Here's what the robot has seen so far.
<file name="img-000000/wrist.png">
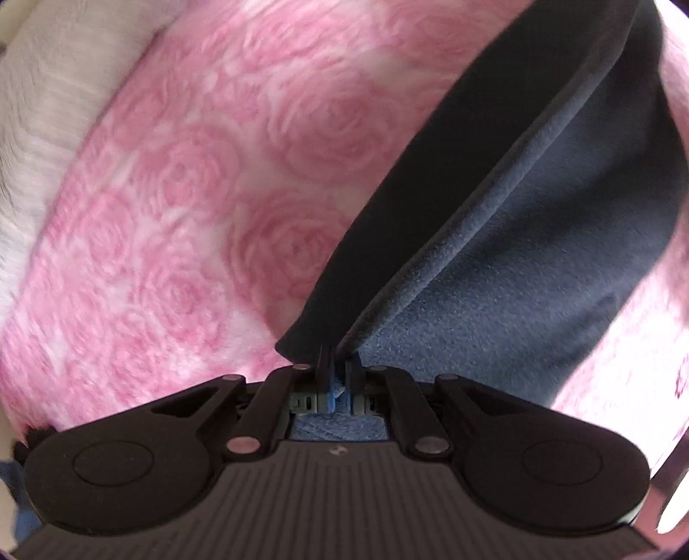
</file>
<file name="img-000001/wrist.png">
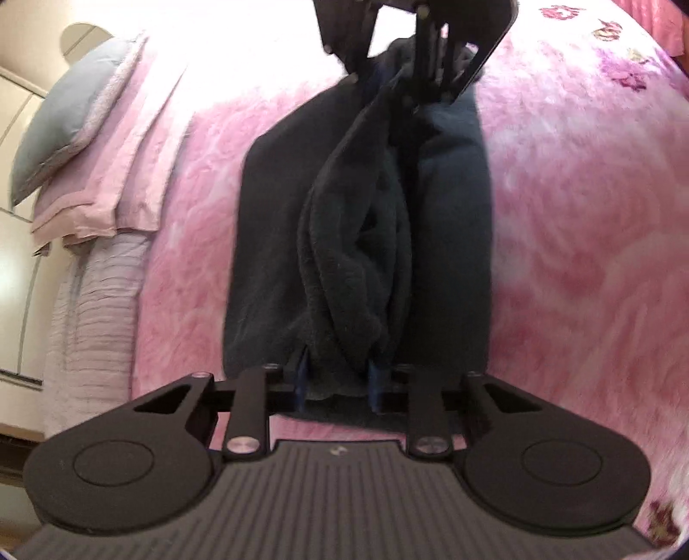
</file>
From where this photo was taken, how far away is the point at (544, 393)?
Around 15.4 cm.
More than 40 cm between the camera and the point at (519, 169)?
no
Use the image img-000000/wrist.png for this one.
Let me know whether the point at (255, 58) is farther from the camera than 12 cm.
yes
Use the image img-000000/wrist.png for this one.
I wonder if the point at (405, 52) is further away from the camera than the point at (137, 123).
no
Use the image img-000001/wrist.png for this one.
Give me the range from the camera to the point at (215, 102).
66.4 cm, roughly.
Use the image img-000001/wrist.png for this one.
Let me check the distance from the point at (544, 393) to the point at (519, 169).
roughly 15.3 cm
